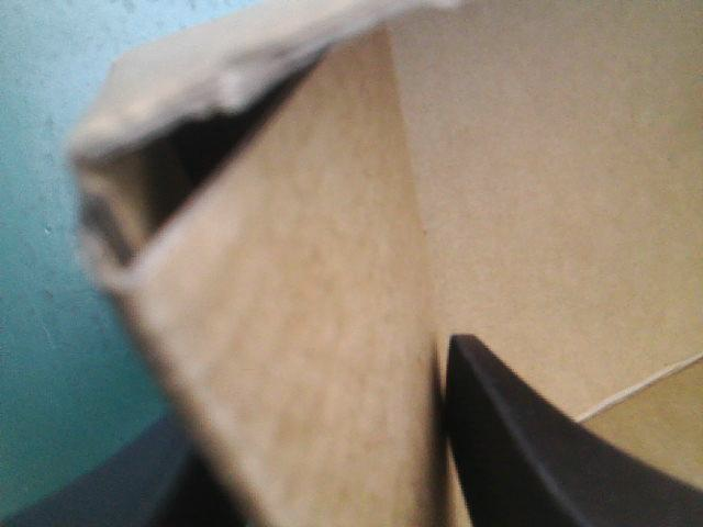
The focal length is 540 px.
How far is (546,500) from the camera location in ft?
0.210

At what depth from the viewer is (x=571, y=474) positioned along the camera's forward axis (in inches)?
2.65

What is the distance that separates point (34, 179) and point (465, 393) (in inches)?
8.91

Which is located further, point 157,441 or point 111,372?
point 111,372

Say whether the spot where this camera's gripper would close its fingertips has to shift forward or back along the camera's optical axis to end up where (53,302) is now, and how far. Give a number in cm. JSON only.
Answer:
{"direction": "forward", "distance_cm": 12.4}

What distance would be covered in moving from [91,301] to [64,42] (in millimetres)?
123

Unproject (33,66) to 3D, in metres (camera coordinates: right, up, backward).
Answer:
(-0.145, 0.079, -0.254)

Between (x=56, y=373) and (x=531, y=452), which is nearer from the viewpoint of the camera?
(x=531, y=452)

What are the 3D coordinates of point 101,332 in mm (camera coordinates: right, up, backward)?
(-112, -44, -249)

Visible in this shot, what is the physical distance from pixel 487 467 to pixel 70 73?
0.838ft

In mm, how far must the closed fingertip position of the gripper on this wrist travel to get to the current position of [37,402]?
183

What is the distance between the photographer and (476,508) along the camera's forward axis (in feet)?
0.326

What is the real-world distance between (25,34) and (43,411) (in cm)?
17.1

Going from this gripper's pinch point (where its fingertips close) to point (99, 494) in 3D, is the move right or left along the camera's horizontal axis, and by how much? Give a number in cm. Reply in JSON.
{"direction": "left", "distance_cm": 3.2}

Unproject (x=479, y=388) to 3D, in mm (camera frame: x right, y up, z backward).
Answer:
(23, -26, -93)

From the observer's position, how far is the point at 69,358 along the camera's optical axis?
9.58 inches

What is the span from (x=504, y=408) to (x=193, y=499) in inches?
1.85

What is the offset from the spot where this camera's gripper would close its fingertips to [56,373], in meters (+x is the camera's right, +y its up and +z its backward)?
(-0.129, -0.029, -0.121)

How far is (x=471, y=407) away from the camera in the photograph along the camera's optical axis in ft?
0.321

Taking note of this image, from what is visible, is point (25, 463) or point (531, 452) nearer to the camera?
point (531, 452)

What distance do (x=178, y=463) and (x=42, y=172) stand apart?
0.718 ft

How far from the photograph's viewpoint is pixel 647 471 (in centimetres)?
6.8

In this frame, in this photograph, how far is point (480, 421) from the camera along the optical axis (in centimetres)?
9.3

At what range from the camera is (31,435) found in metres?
0.235

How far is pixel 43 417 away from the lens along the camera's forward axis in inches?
9.32
